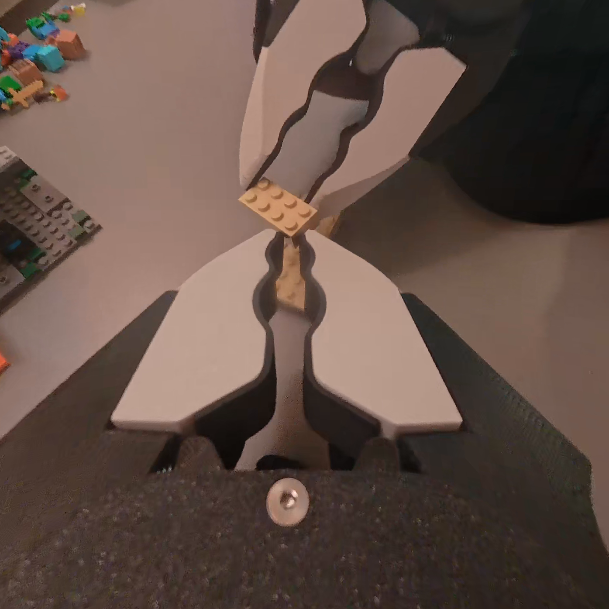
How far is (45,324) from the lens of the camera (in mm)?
187

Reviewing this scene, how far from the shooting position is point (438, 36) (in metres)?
0.131

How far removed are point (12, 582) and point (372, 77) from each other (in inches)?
8.45

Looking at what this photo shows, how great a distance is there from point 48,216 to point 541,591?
0.874 feet

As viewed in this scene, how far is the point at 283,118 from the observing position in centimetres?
13.3

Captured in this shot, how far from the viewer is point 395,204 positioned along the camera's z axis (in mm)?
205

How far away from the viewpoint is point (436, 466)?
6.2cm

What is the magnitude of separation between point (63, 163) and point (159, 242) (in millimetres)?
109

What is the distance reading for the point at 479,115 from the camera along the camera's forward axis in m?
0.204

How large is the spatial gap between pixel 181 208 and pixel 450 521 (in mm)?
208

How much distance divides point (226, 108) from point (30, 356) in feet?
0.665

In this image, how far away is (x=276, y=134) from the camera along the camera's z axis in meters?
0.134

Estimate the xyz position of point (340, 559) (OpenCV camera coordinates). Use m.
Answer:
(0.004, 0.031, 0.049)

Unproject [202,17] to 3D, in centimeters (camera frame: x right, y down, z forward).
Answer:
(-9.9, -27.7, 29.6)

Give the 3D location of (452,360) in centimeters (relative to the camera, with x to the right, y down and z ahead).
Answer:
(3.1, 1.1, 7.9)

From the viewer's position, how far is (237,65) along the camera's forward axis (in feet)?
0.867

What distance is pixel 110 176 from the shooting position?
225 mm

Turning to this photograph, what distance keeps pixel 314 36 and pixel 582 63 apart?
20.1 cm
